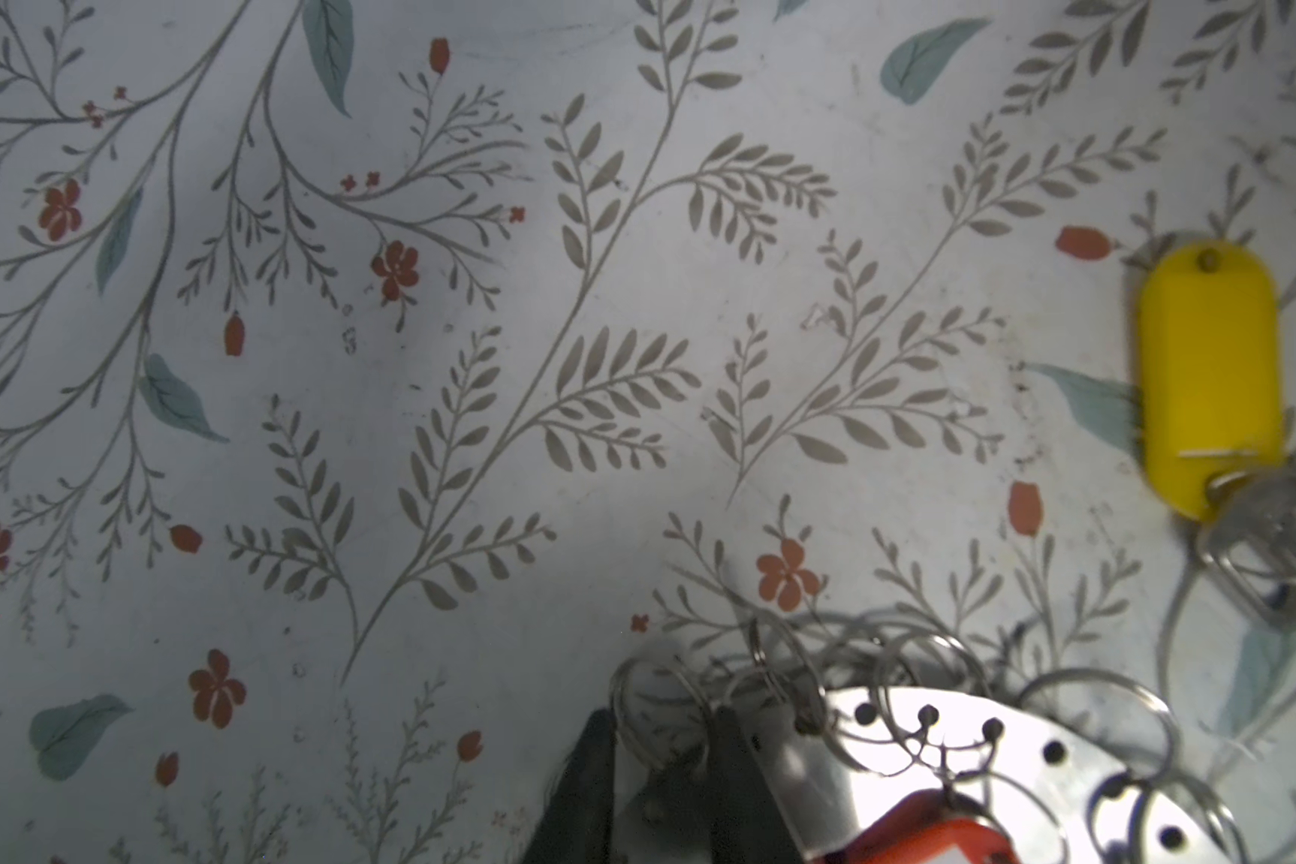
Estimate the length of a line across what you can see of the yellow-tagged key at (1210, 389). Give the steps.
Real size ≈ 4.1 cm
Endpoints: (1204, 242), (1214, 477)
Size in the image = √((1214 - 1204)² + (477 - 242)²) = 235 px
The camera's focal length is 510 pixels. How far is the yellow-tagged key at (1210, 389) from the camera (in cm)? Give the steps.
Depth = focal length × real size / size in the image = 510 × 4.1 / 235 = 8.9 cm
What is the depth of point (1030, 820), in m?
0.096
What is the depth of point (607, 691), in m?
0.111
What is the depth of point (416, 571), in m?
0.120
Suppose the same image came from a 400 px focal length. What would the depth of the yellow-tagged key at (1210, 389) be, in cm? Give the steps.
Depth = focal length × real size / size in the image = 400 × 4.1 / 235 = 7.0 cm
